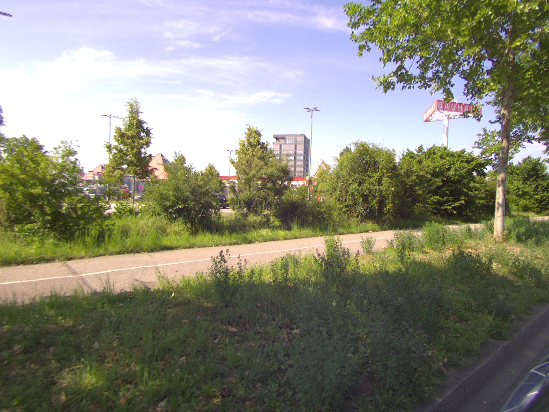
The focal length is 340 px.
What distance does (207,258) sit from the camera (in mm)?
8158

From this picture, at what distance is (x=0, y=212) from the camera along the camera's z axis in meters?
8.38

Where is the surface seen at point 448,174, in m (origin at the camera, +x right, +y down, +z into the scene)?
(11.53, -2.00, 22.79)

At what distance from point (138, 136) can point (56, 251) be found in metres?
11.0

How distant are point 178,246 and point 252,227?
3557mm

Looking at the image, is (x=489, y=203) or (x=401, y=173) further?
(x=489, y=203)

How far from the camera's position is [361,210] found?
1698 centimetres

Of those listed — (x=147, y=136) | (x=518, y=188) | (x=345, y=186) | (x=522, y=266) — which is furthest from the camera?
(x=518, y=188)

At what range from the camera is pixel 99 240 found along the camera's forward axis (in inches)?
363

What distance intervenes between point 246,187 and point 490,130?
18.0 metres

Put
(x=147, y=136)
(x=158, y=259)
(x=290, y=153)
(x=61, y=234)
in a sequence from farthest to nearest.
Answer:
1. (x=147, y=136)
2. (x=290, y=153)
3. (x=61, y=234)
4. (x=158, y=259)

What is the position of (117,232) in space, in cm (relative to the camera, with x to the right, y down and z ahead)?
(-413, 68, 889)

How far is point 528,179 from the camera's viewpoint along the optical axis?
3975cm

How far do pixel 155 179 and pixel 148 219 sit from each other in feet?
4.20

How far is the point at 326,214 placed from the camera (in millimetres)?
14683

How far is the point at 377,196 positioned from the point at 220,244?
9.10 metres

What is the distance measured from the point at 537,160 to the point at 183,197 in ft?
141

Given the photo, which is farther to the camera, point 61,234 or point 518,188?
point 518,188

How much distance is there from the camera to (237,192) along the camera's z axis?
44.5ft

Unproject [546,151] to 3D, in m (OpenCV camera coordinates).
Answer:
(25.78, -4.95, 32.79)

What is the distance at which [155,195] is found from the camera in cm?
1097

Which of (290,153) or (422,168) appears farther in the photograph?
(422,168)

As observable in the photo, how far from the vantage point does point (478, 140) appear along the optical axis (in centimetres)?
2281
